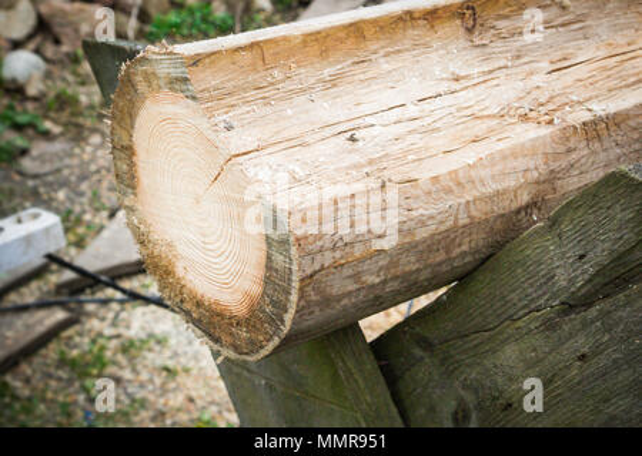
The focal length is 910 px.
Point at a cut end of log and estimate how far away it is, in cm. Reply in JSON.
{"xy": [199, 221], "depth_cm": 67.0}
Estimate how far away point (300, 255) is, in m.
0.573
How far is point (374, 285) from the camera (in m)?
0.620
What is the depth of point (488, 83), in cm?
68.8
